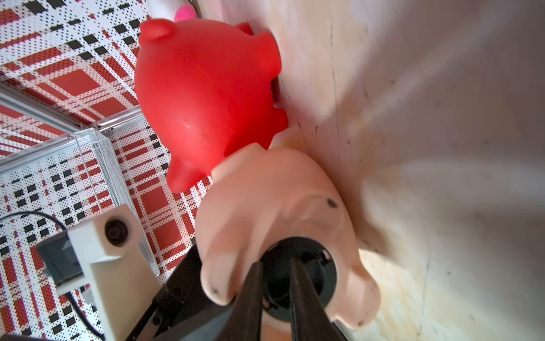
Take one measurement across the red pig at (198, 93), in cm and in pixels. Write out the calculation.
Real size ~ 9.9 cm
Edge pixels: (143, 113), (281, 65)
Size in pixels = sqrt((281 - 143)**2 + (113 - 65)**2) = 146 px
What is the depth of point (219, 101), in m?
0.120
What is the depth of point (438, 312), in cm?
9.2
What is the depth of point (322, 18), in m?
0.083
